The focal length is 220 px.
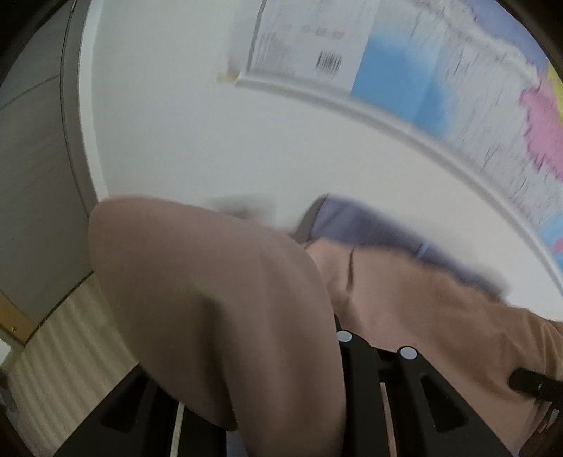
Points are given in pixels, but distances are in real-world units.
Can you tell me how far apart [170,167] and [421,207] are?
43.2 centimetres

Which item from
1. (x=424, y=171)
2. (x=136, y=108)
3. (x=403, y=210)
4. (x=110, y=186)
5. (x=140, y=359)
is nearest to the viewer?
(x=140, y=359)

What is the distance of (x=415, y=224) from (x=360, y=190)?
0.255 ft

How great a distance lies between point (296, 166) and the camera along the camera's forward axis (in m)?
0.254

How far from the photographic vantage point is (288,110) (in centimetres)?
21.6

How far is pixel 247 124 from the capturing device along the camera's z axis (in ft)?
0.818

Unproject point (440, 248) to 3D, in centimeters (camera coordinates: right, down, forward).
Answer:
(19.3, 1.1, 21.2)

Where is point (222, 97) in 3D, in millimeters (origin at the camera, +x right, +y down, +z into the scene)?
(-83, -195, 239)

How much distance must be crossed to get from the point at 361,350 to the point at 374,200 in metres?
0.195

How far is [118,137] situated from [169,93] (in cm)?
31.0

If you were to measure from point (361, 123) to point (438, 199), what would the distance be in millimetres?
117

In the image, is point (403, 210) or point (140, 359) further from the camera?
point (403, 210)

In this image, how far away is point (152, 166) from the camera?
402 mm

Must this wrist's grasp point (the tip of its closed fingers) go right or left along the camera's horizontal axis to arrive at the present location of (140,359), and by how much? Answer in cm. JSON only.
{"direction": "left", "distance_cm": 4.5}

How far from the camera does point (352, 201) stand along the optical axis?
9.62 inches

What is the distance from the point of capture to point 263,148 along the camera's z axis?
10.26 inches

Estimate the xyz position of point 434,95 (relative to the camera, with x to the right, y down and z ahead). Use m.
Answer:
(0.146, -0.140, 0.132)

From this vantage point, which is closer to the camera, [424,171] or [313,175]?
[424,171]

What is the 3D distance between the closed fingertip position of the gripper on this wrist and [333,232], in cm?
13.6

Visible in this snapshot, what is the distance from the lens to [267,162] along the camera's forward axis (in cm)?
27.0

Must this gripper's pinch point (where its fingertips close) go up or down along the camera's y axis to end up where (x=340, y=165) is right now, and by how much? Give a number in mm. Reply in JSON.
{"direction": "up", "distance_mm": 120}

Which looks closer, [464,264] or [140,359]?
[140,359]

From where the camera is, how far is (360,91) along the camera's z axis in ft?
0.553

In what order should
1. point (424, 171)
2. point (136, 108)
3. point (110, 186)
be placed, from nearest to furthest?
1. point (424, 171)
2. point (136, 108)
3. point (110, 186)

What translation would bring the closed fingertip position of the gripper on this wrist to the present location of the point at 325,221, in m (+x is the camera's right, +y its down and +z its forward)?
(0.050, -0.056, 0.116)

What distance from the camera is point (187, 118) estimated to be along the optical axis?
286 millimetres

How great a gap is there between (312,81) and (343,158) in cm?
9.5
